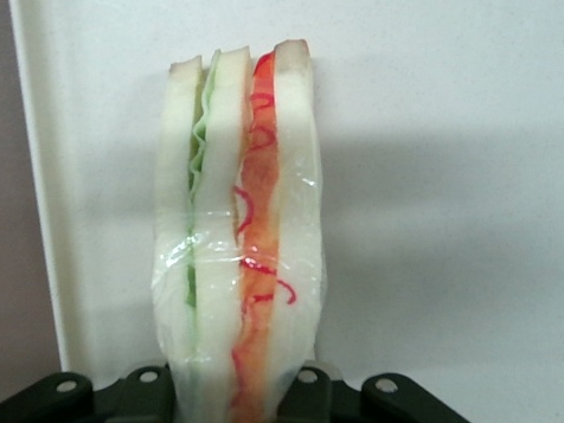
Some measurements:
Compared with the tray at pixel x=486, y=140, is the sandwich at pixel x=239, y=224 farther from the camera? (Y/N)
N
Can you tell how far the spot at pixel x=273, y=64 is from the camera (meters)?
The spot at pixel x=273, y=64 is at a depth of 0.139 meters.
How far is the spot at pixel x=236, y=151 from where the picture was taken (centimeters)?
Seen from the camera, the spot at pixel x=236, y=151 lies at a depth of 12.4 centimeters.
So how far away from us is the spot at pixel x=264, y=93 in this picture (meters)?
Looking through the camera, the spot at pixel x=264, y=93 is about 0.133 meters away.
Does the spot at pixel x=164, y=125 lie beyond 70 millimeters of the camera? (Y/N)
Y
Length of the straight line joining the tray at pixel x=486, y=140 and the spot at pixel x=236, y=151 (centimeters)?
A straight line from the tray at pixel x=486, y=140 to the spot at pixel x=236, y=151 would be 12.2 centimeters long.
